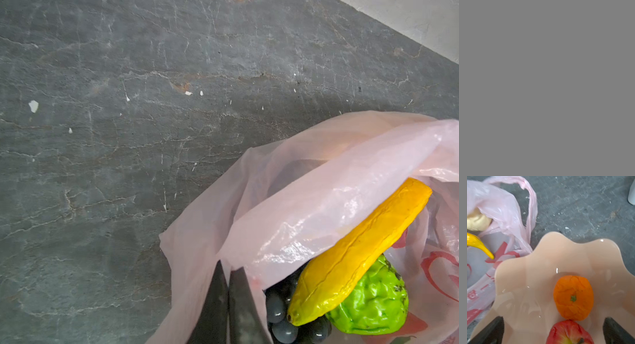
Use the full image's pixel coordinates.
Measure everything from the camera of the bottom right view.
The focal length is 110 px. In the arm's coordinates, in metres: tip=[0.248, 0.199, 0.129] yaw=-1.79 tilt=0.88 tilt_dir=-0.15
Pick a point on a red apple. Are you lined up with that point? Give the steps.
Red apple: pixel (570, 339)
Where the gripper would land if it went straight down: (559, 315)
Gap right in the image ≈ 0.015 m
Gap up in the image ≈ -0.023 m
Image right, in the arm's axes = (cos(yaw), sin(yaw)) = (cos(-1.79), sin(-1.79)) = (-0.217, -0.976)
Image up, in the arm's axes = (-sin(yaw), cos(yaw)) = (0.976, -0.217)
Move = gap right · image right + gap up · image up = 0.015 · (-0.217, -0.976) + (-0.023) · (0.976, -0.217) = (-0.026, -0.010) m
New position = tip + move = (0.248, 0.199) + (-0.026, -0.010) = (0.222, 0.189) m
Distance to move = √((-0.026)² + (-0.010)²) = 0.028 m
Lined up (within 0.02 m)? 0.028 ≥ 0.02, so no
